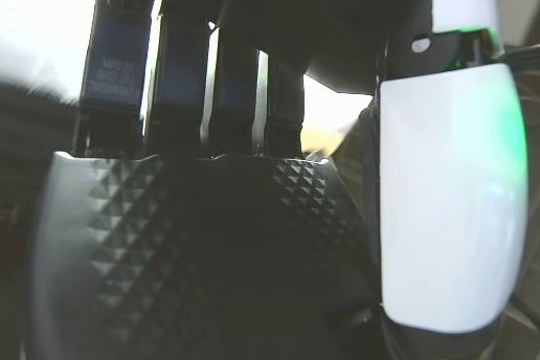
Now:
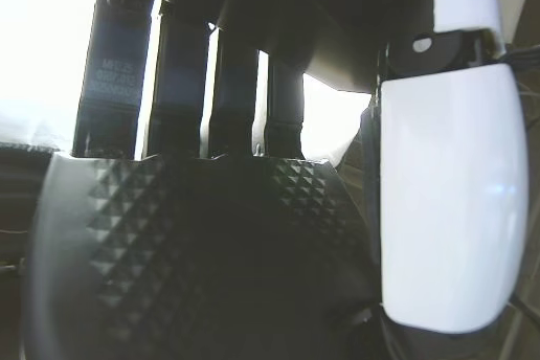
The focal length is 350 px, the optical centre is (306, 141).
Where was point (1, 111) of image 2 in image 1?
[13, 46]
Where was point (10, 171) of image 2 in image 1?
[17, 110]
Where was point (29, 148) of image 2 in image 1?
[38, 88]
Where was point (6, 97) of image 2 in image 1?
[20, 32]
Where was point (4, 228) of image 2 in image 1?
[5, 171]
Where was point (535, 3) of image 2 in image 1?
out of view
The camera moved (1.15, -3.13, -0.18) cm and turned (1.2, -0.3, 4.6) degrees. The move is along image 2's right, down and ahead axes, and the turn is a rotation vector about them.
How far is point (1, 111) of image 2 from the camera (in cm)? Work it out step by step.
Same point in image 1: (13, 46)
Lens distortion: too large to triangulate
Depth by eye ≈ 31.6 cm
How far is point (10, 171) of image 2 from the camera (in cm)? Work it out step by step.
Same point in image 1: (17, 110)
Lens distortion: too large to triangulate
Depth by eye ≈ 35.3 cm
